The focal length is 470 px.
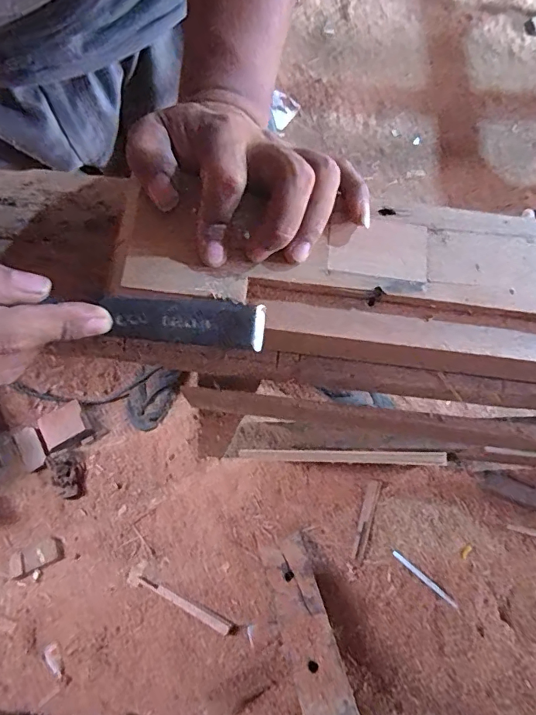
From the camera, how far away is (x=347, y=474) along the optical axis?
0.788 meters

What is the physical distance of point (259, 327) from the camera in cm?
27.1

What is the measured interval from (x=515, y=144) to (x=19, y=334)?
1.789 meters

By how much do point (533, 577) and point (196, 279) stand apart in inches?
29.84

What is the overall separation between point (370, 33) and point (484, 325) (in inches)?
76.33

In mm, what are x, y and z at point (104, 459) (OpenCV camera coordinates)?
(-369, 230, 1044)

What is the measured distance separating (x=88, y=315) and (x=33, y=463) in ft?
3.170

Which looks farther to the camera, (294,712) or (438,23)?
(438,23)

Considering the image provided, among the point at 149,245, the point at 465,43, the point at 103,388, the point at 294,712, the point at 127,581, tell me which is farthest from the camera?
the point at 465,43

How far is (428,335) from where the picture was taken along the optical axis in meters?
0.280

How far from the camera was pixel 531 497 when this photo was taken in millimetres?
765

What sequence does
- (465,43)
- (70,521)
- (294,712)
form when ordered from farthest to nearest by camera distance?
1. (465,43)
2. (70,521)
3. (294,712)

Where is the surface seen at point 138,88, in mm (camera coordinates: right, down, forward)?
(-125, -258, 454)

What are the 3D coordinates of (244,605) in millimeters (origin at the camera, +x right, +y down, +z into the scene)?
(-40, 421, 779)

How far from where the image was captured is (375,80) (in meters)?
1.674

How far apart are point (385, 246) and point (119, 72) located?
0.326 metres

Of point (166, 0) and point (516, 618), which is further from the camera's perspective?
point (516, 618)

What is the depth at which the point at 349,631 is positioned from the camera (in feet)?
2.395

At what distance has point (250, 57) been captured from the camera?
1.012 ft

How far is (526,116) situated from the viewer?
1.621 meters

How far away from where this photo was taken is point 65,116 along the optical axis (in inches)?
17.78

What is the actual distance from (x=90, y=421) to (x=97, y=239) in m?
0.879

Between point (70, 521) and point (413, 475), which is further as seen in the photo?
point (70, 521)
